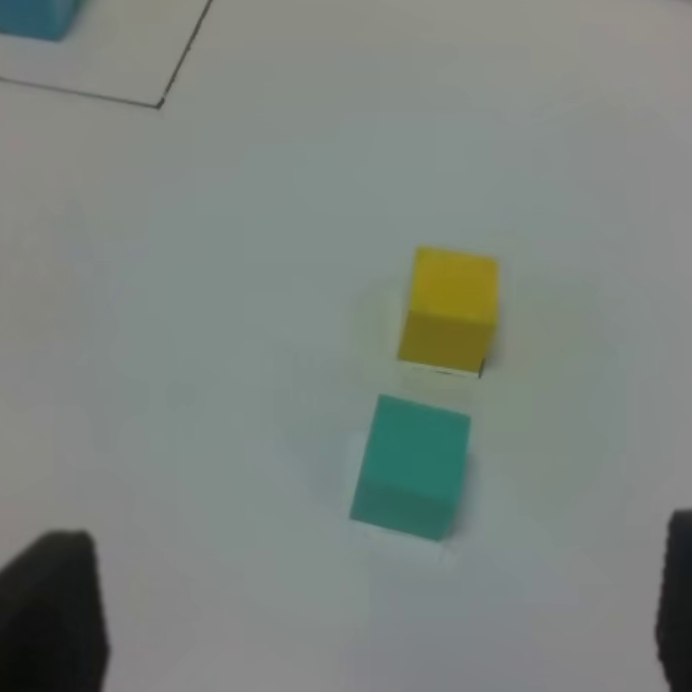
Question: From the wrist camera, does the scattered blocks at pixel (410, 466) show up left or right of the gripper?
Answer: Right.

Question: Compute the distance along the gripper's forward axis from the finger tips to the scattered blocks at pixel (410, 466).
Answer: 21.1 centimeters.

